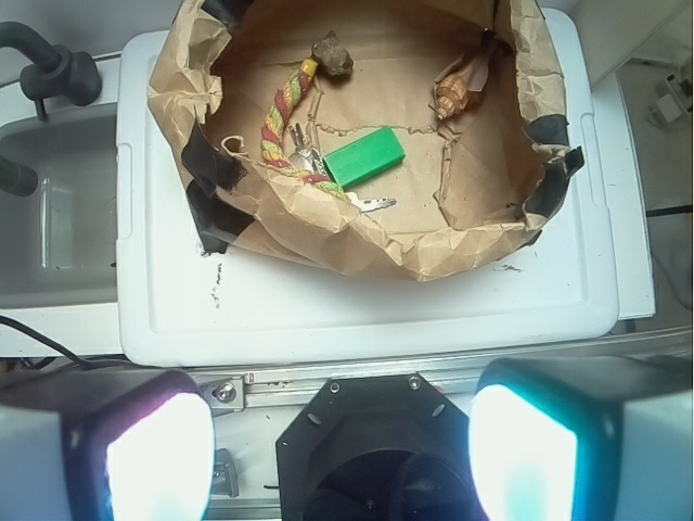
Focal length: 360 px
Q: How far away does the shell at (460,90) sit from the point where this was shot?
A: I'd estimate 10.6 inches.
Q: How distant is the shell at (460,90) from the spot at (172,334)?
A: 11.7 inches
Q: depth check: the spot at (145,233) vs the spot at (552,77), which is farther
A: The spot at (145,233) is the farther one.
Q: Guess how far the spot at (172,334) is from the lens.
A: Somewhere near 11.2 inches.
